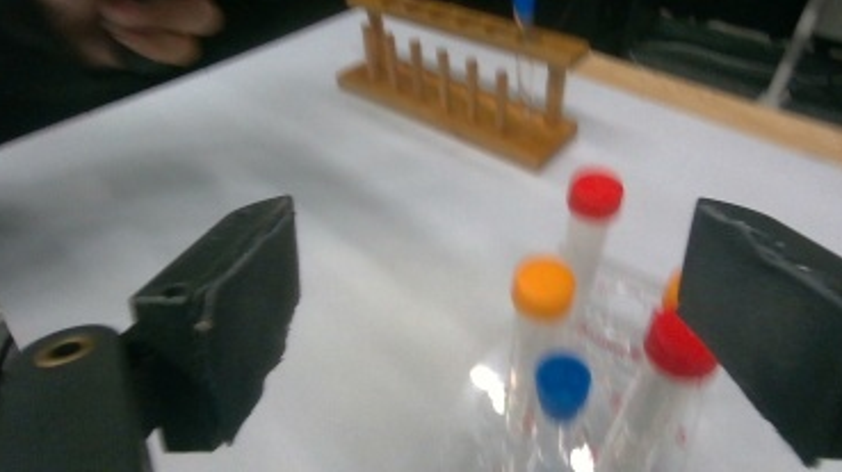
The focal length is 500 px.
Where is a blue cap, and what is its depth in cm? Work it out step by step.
Pixel: (562, 375)
Opposite edges: (563, 354), (563, 420)
Apparent size = 420 - 354 = 66 px
Physical size: about 1.9 cm
Depth = focal length * physical size / apparent size = 500 * 1.9 / 66 = 14.4 cm
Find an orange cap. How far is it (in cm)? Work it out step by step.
Pixel: (541, 295)
Opposite edges: (543, 256), (543, 318)
Apparent size = 318 - 256 = 62 px
Physical size: about 2.1 cm
Depth = focal length * physical size / apparent size = 500 * 2.1 / 62 = 16.9 cm
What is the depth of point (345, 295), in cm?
31.5
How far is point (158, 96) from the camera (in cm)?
51.3
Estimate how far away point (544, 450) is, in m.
0.176
